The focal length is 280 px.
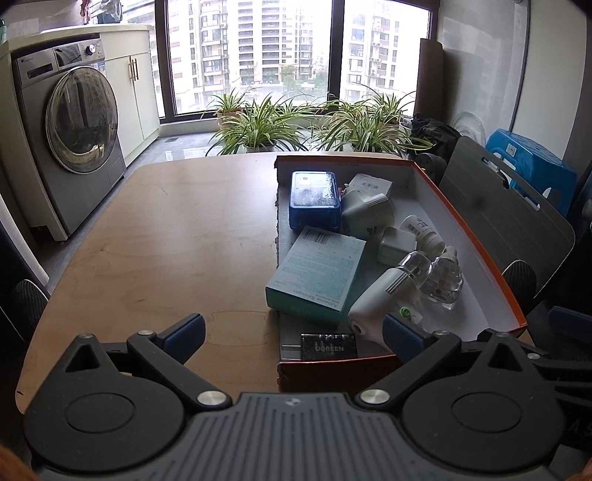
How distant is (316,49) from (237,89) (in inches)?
24.55

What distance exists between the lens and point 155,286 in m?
0.278

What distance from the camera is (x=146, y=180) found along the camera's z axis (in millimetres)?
469

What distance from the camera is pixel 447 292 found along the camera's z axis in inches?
9.97

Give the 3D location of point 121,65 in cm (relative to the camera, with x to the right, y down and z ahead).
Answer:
(-96.8, -104.8, 104.0)

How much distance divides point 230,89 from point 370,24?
1.104 meters

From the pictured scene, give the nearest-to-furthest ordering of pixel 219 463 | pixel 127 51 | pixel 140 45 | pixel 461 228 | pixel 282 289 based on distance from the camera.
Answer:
pixel 219 463, pixel 282 289, pixel 461 228, pixel 127 51, pixel 140 45

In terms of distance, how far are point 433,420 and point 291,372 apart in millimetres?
133

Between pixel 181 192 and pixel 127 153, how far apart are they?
4.217 feet

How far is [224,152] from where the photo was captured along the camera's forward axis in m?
1.209

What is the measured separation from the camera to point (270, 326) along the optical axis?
0.246m

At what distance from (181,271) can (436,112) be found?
6.021 ft

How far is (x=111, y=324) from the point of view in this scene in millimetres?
236

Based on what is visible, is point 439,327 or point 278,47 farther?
point 278,47

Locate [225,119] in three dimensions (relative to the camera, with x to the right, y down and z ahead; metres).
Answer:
(-0.418, -0.807, 1.498)

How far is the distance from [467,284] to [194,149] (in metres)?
1.683

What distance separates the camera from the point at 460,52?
1.137 m

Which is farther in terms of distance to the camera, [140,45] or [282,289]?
[140,45]

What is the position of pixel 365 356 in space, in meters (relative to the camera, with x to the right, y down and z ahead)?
(0.061, 0.089, 0.220)

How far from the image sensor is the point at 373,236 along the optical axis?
314 mm

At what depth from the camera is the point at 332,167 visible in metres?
0.418

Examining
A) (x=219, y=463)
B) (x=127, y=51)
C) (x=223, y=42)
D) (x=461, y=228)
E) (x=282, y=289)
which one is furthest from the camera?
(x=223, y=42)
